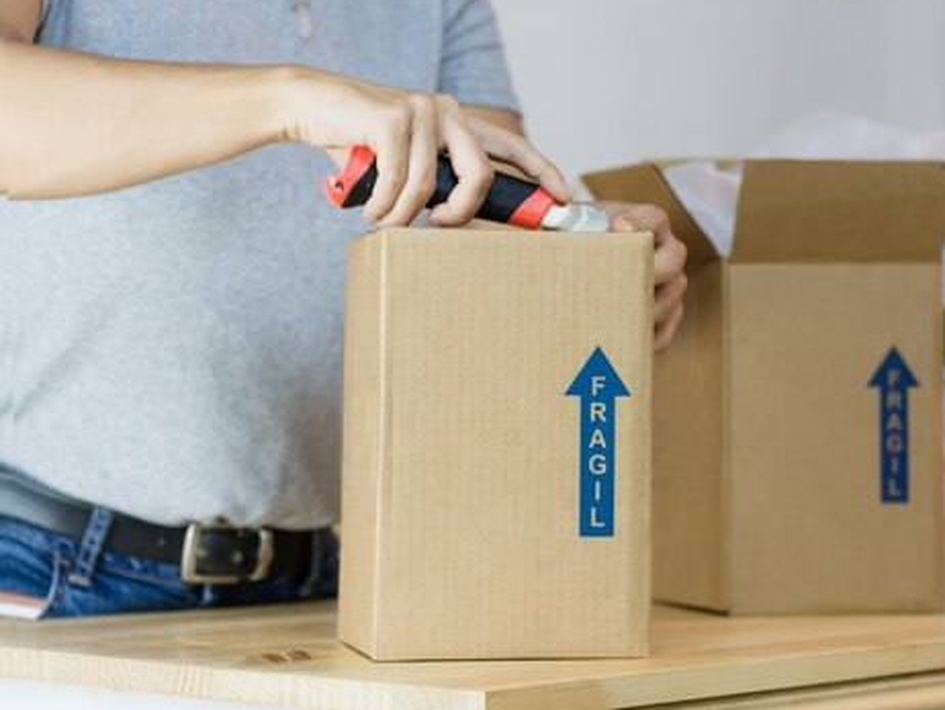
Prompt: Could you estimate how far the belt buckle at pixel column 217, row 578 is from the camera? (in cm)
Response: Approx. 209.7 cm.

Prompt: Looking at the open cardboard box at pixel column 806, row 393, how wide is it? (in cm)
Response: Approx. 19.4 cm.

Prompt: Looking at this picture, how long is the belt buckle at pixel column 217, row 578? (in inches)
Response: Approx. 2.3 in.

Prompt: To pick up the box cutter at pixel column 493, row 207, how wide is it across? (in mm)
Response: Approx. 29 mm.

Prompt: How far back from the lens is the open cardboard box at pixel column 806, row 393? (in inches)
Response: Approx. 84.3 in.

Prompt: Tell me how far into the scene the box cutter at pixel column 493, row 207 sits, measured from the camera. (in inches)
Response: Approx. 73.7 in.

